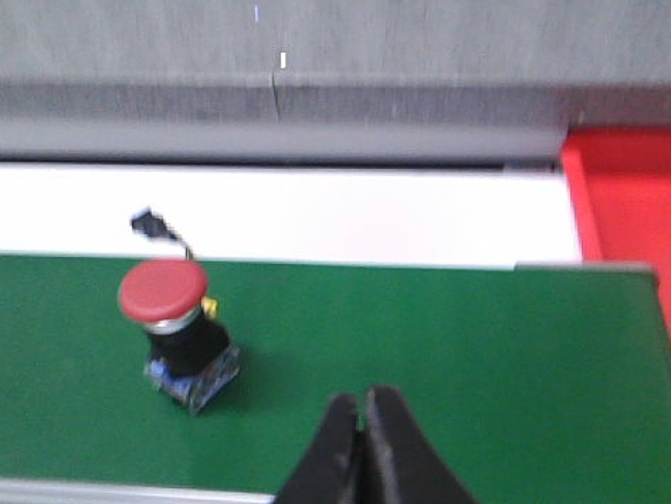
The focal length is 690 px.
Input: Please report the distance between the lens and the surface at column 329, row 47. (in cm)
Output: Its depth is about 55.0 centimetres.
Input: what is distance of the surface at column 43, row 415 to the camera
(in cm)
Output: I'd estimate 35.8 centimetres.
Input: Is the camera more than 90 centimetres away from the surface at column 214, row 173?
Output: No
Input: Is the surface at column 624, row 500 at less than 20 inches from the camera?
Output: Yes
